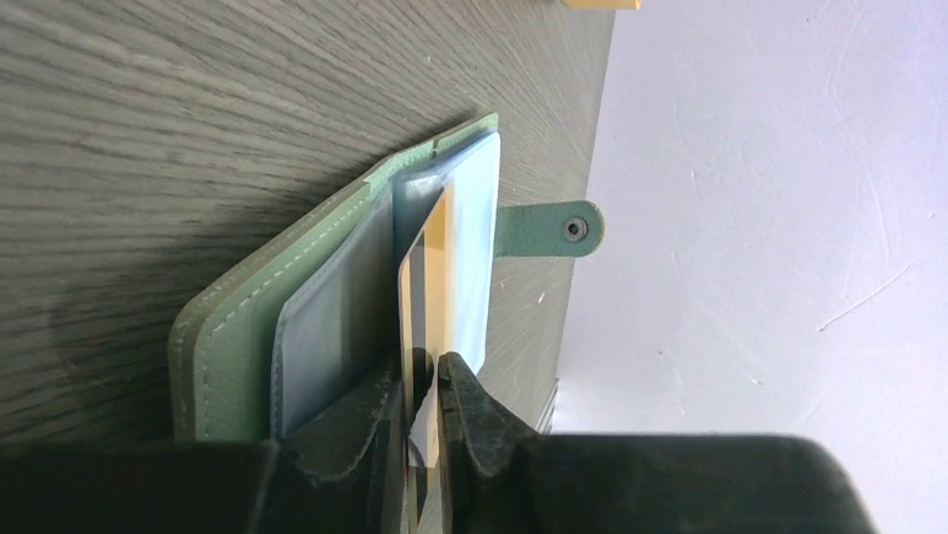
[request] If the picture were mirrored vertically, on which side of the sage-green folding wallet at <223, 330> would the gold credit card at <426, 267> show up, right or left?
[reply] Right.
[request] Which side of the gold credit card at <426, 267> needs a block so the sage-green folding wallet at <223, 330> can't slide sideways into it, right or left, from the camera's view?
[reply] Left.
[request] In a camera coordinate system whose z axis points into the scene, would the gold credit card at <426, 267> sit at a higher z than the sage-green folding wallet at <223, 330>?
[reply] Yes.
